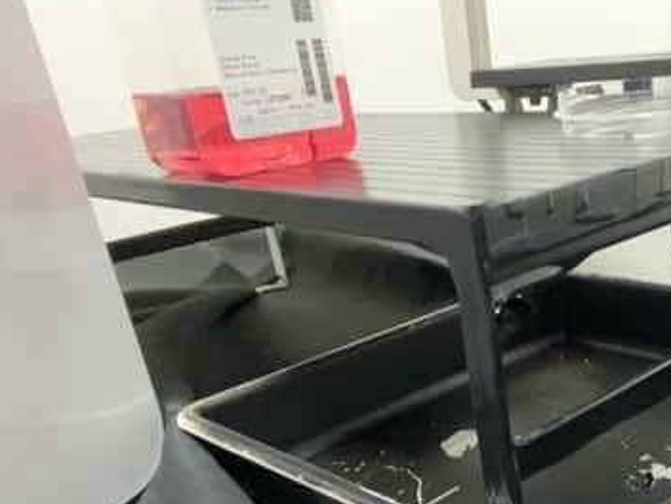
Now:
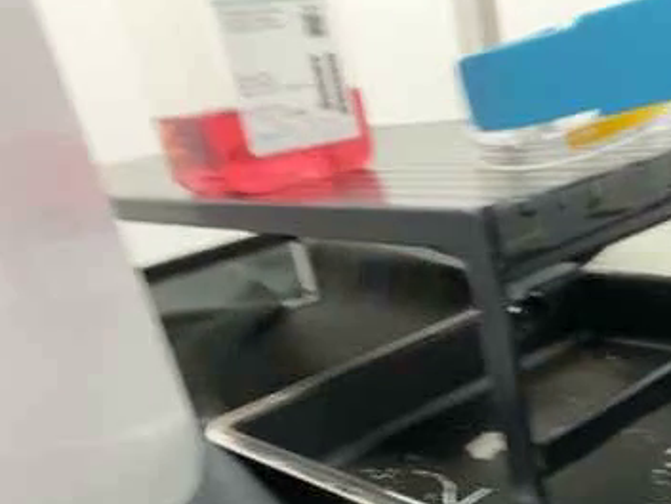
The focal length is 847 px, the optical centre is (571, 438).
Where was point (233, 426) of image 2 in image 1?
[202, 413]
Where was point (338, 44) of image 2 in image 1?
[325, 30]
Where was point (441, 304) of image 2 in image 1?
[417, 298]
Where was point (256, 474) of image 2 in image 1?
[222, 462]
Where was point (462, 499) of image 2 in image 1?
[432, 497]
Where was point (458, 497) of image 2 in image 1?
[429, 495]
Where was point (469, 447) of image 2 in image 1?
[444, 445]
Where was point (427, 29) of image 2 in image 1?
[413, 20]
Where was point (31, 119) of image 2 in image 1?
[5, 89]
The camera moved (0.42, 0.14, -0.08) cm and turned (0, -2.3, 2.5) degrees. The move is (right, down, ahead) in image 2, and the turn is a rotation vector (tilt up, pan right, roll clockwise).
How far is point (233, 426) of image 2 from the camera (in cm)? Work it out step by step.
In image 1: (202, 413)
Lens distortion: small
With the camera's turn undone = (202, 413) rotated by (0, 2.3, -2.5) degrees = (241, 429)
Parallax in x = 241 - 233 = 8 px, too small to triangulate
Depth by eye ~ 42.7 cm
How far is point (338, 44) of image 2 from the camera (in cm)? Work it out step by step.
In image 1: (325, 30)
Lens distortion: too large to triangulate
Depth by eye ~ 37.8 cm
